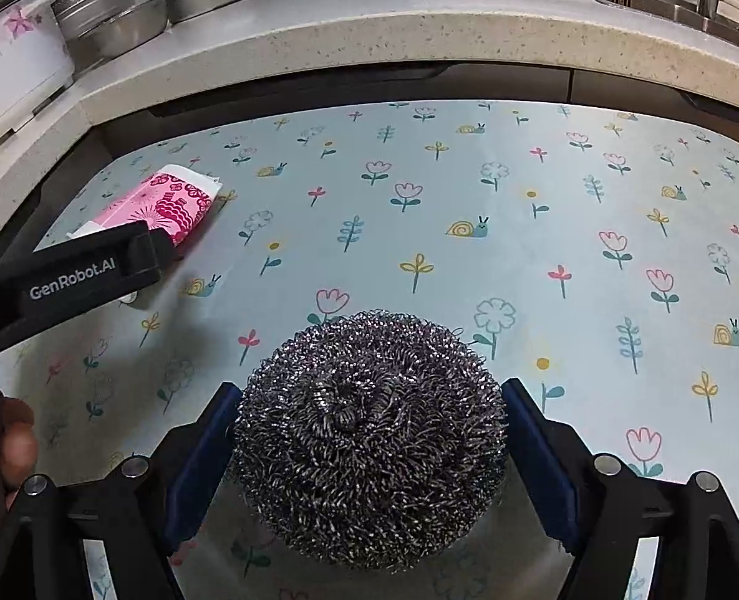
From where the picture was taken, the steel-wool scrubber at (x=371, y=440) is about 8.2 centimetres away.
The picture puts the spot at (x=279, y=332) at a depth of 15.9 centimetres.
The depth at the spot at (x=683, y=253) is 14.5 centimetres.
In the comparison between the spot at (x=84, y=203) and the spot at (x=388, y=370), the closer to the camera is the spot at (x=388, y=370).
